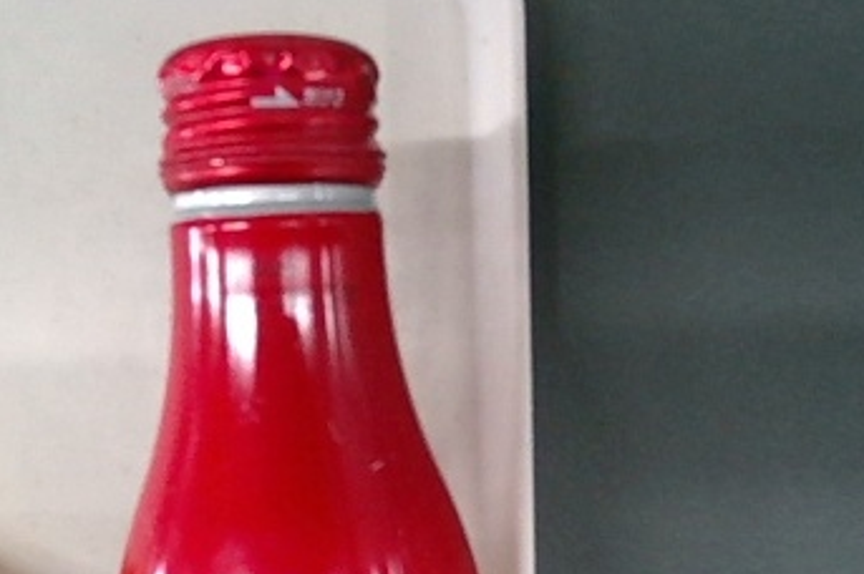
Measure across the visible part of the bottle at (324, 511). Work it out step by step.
Physical span: about 3.8 cm
Edges: (137, 511), (454, 511)
Apparent span = 454 - 137 = 317 px
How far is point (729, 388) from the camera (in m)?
0.178
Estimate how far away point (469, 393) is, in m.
0.181
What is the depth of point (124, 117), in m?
0.181
